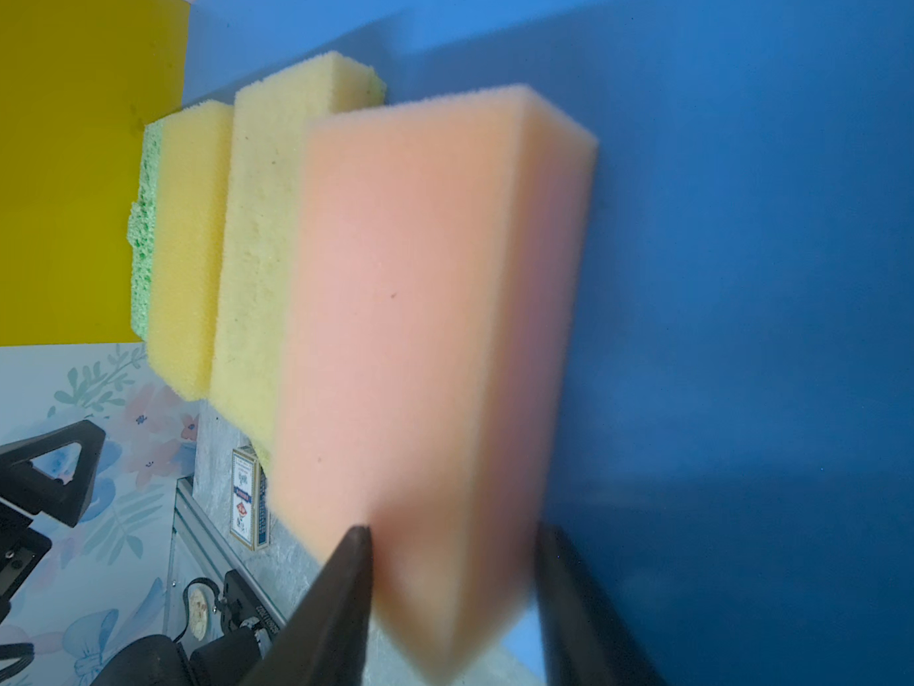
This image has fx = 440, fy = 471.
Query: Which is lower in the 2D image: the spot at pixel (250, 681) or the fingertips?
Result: the spot at pixel (250, 681)
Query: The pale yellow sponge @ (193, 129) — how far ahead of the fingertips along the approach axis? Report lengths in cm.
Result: 13.2 cm
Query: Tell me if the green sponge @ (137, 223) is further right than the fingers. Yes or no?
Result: no
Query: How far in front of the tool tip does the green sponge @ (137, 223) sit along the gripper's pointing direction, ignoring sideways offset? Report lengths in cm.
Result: 18.8 cm
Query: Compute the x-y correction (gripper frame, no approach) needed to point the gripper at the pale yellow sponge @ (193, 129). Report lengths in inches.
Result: left 4.1 in and up 2.5 in
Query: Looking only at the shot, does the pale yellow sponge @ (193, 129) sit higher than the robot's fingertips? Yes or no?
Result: yes
